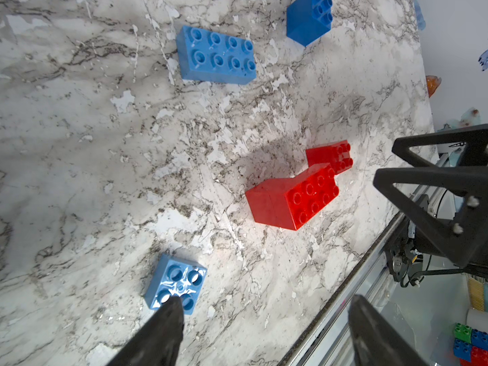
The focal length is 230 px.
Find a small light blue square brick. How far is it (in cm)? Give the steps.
Position in the image: (177, 283)
Edge pixels: (152, 278), (198, 294)
Apparent span = √((198 − 152)² + (294 − 278)²) = 49 px
True span ≈ 3.7 cm
Depth = focal length × true span / apparent span = 230 × 3.7 / 49 = 17.4 cm
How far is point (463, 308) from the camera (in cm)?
66.4
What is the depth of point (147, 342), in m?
0.07
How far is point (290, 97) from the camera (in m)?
0.27
